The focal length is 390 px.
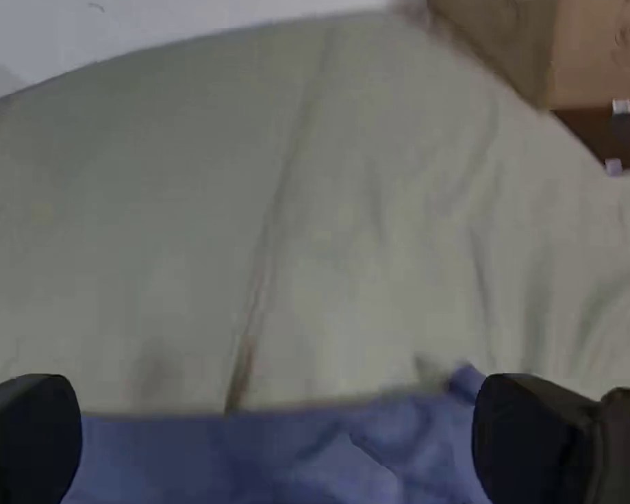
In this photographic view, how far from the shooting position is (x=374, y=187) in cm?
47.1

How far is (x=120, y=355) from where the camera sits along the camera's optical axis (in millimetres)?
348

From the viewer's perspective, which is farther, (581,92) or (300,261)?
(581,92)

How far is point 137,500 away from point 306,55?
2.661 feet

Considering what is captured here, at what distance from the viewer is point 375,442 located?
270 millimetres

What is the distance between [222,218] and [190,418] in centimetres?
24.2

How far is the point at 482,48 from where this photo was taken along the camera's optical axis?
2.291 ft

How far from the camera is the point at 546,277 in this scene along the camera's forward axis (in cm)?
36.7

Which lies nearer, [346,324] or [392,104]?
[346,324]

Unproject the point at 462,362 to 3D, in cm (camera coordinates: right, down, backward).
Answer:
(13.1, 9.9, -32.4)

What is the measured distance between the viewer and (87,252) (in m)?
0.441

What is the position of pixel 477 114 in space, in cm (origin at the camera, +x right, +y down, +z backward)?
(26.3, -21.0, -56.0)

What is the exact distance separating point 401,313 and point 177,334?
216 millimetres

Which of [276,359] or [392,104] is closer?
[276,359]

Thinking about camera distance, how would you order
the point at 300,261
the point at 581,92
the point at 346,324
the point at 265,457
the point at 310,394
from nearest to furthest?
the point at 265,457 < the point at 310,394 < the point at 346,324 < the point at 300,261 < the point at 581,92

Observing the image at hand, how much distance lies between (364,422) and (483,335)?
0.451 feet

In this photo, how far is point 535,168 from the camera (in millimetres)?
472

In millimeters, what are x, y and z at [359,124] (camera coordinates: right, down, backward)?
(70, -190, -561)

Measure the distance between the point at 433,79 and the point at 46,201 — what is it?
700mm

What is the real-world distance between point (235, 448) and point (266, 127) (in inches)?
18.10

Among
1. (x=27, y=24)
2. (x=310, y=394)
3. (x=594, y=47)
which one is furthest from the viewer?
(x=27, y=24)

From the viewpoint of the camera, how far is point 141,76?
800mm

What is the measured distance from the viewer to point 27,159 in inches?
24.36
